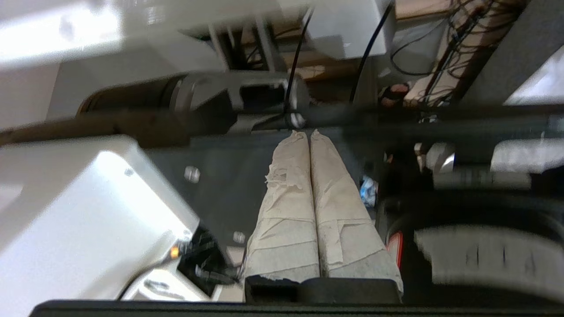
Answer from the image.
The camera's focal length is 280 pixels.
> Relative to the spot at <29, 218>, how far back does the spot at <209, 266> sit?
164 millimeters
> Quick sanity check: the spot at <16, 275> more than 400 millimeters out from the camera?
no
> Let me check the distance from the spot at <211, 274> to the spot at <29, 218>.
220 millimeters
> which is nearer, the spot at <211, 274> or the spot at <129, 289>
the spot at <129, 289>
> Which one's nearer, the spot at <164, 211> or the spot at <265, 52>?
the spot at <164, 211>
